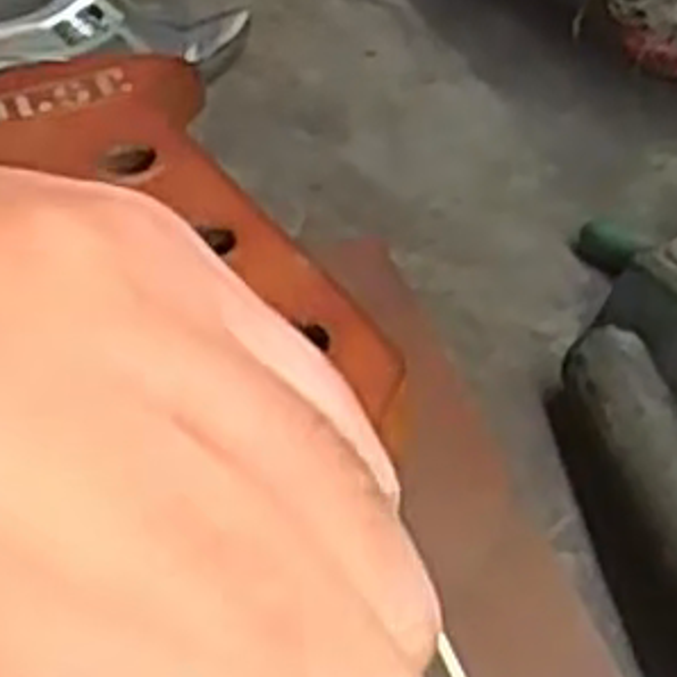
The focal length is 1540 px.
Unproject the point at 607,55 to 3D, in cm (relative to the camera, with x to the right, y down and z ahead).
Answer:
(8.1, -8.5, 45.7)

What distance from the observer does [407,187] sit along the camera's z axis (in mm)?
438

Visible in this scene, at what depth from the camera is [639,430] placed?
35.0 centimetres

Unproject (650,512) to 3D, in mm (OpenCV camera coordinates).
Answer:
(69, 38, 337)

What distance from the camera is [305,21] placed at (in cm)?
48.4

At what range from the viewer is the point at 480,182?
438mm

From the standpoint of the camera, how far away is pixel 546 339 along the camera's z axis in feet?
1.317

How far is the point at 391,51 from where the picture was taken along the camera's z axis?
0.475 m

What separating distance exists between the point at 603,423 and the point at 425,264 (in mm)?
82

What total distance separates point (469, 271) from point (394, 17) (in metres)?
0.111

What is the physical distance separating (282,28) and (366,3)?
0.030 metres

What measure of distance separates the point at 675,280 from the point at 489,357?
5.2 cm

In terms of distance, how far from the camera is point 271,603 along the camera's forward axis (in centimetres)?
14.2

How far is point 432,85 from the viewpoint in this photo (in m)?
0.465

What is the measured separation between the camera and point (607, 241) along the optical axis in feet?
1.349

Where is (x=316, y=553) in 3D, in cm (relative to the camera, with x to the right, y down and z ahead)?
(-0.2, 2.1, 15.3)

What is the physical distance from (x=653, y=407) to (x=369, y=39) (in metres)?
0.175

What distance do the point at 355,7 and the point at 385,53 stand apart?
25 millimetres
